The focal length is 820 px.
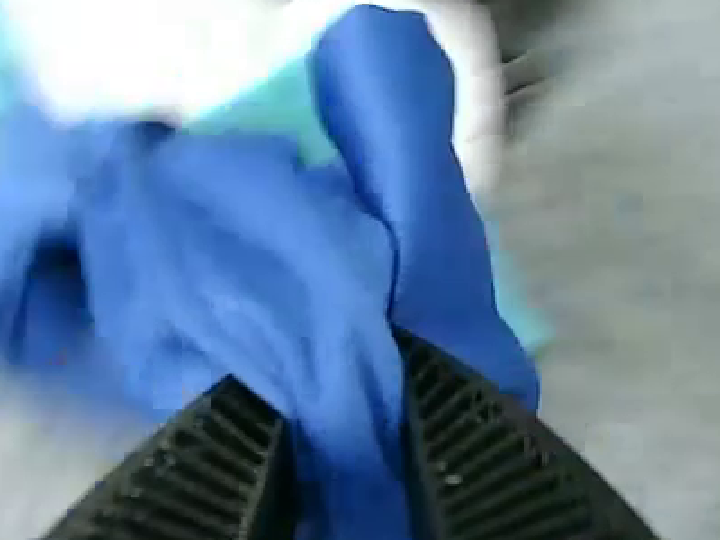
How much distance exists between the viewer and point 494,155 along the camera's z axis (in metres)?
0.34

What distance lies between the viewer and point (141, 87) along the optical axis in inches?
14.13

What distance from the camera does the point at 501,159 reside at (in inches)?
13.45

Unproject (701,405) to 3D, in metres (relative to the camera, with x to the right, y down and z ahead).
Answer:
(0.133, 0.053, 0.320)

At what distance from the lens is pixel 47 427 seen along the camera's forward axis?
34.9 cm

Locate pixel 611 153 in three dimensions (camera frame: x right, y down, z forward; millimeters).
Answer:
(105, -48, 336)

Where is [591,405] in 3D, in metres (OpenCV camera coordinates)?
(0.091, 0.053, 0.324)

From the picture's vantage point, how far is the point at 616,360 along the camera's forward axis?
0.33 meters

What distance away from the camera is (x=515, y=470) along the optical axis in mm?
96

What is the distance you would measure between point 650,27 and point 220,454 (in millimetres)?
305

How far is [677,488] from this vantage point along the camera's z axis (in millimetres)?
317

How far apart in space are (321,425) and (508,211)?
239 millimetres

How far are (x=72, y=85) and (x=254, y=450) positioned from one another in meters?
0.30

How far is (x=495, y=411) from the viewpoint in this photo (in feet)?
0.35

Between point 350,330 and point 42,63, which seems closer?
point 350,330

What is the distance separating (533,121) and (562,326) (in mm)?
87

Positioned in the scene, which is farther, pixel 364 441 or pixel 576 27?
pixel 576 27

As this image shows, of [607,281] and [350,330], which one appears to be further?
[607,281]

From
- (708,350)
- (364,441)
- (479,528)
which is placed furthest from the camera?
(708,350)

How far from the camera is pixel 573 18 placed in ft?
1.13

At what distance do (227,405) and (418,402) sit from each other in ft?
0.08

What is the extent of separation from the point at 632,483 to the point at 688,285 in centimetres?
8.0

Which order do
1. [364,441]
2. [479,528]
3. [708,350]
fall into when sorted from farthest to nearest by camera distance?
[708,350] > [364,441] > [479,528]
